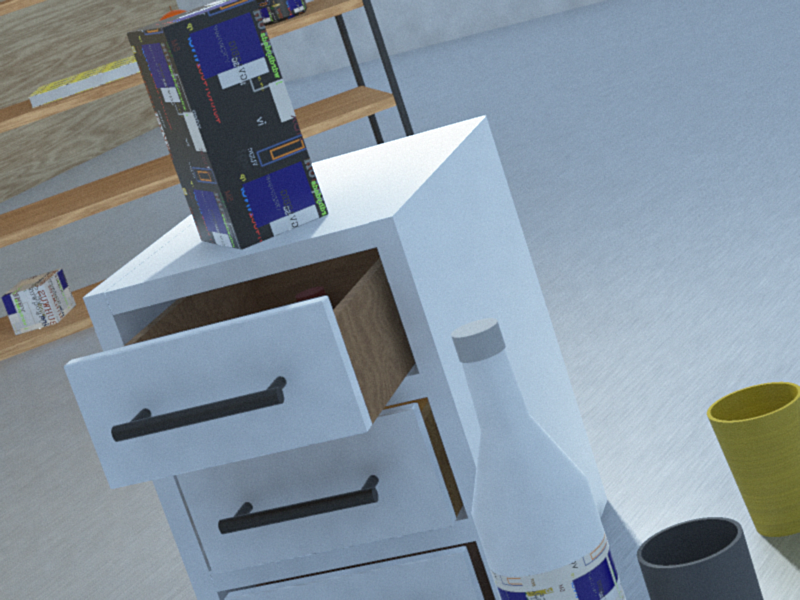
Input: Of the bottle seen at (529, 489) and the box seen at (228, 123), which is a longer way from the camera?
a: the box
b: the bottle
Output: a
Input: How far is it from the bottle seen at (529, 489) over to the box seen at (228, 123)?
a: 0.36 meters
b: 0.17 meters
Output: a
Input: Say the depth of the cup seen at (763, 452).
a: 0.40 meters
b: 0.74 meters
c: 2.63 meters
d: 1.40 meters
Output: d
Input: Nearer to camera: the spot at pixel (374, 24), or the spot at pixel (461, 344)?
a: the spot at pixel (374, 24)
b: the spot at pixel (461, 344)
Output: b
